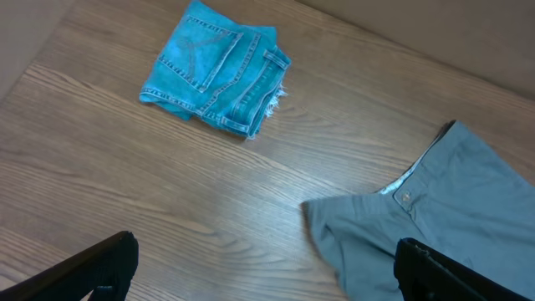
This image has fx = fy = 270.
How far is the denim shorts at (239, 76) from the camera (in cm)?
51.5
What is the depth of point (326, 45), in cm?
61.2
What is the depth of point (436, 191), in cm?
55.4
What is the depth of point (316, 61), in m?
0.598
